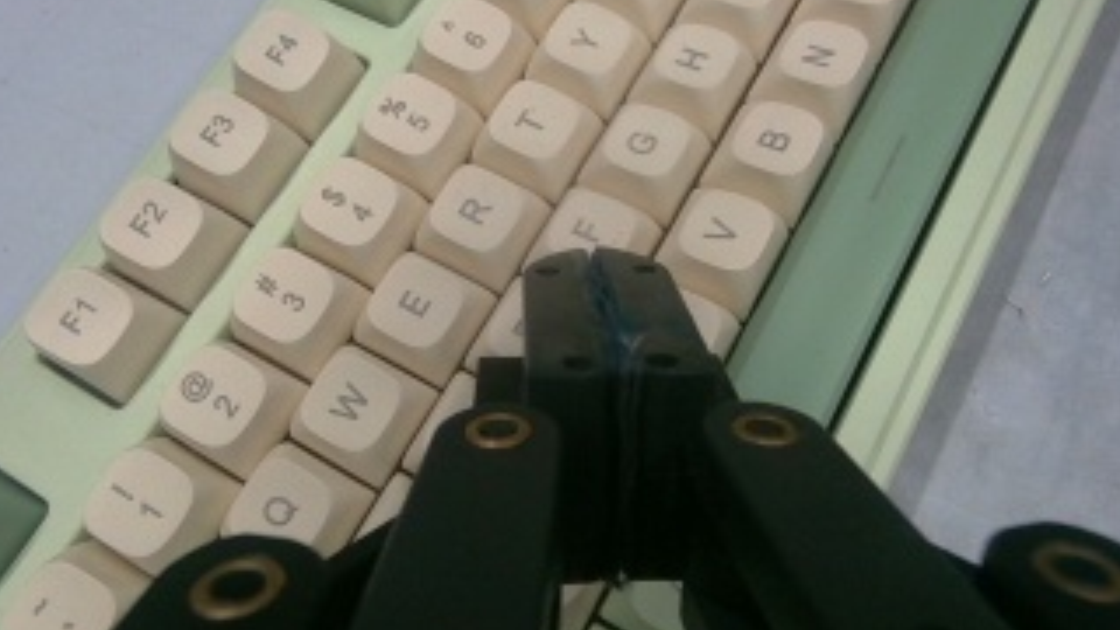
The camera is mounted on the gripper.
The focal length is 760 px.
the keys width across: 16 millimeters
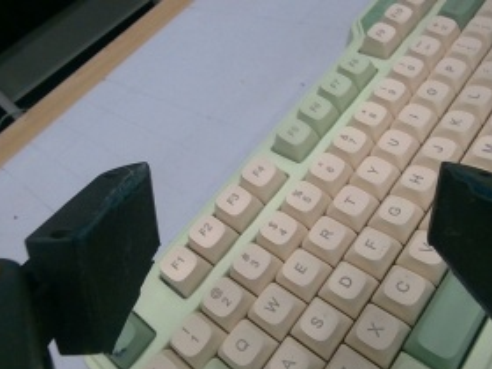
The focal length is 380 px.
one of the letter keys width across: 16 millimeters
